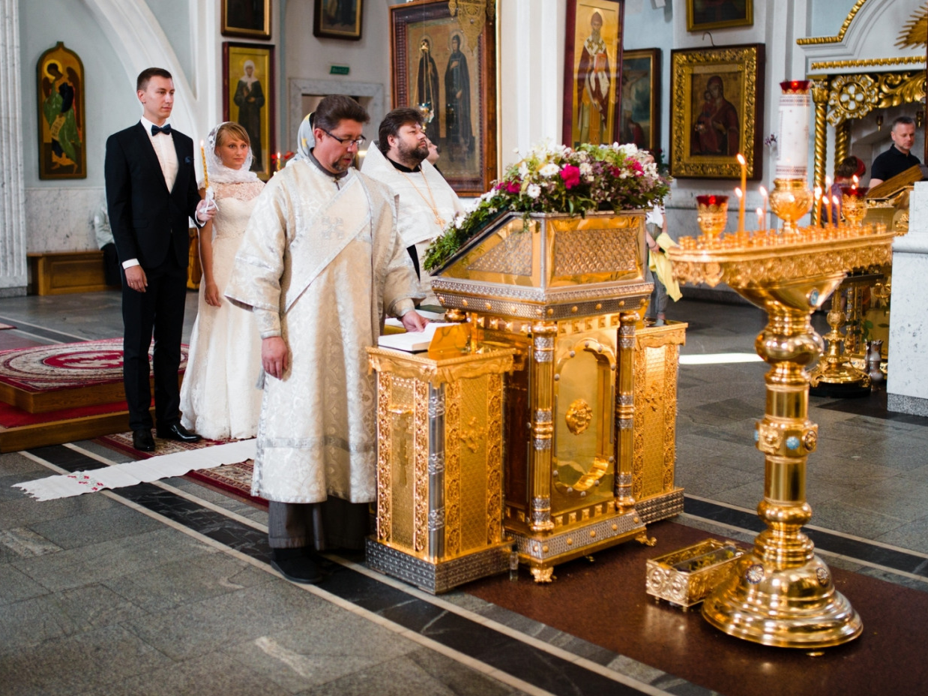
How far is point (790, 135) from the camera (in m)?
3.273
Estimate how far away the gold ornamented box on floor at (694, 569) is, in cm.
358.2
